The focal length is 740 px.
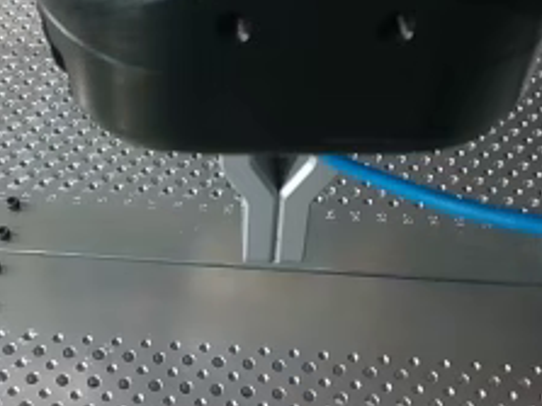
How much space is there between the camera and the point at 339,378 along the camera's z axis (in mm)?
489

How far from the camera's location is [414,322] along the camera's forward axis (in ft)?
1.71

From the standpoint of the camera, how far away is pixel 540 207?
0.60 meters

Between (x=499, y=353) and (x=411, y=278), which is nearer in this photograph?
(x=499, y=353)

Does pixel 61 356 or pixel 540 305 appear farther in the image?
pixel 540 305

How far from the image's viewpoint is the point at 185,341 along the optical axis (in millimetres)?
498

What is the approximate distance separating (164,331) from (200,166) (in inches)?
6.24

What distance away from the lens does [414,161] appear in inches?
24.57

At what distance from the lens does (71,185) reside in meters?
0.58

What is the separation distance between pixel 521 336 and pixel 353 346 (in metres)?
0.12

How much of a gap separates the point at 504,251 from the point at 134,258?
27.7 cm

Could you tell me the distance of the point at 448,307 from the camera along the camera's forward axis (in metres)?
0.53

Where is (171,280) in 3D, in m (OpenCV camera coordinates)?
(-0.072, 0.056, 0.528)

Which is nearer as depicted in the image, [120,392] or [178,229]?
[120,392]

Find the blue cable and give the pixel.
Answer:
(487, 212)

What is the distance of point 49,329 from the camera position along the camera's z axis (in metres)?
0.49

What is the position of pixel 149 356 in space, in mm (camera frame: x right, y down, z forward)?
(-81, 102, 488)

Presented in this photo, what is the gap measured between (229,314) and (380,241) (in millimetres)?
133
